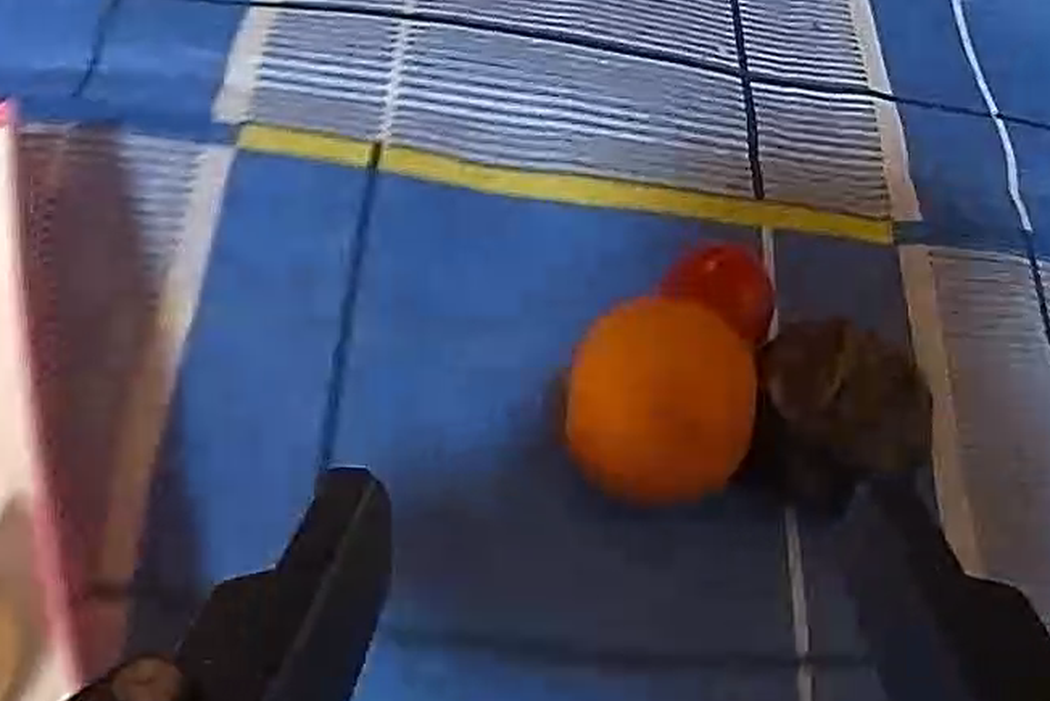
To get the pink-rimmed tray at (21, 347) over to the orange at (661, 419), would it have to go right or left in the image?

Right

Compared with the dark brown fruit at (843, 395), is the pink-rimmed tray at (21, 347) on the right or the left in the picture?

Left

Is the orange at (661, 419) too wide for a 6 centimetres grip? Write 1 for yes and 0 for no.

0

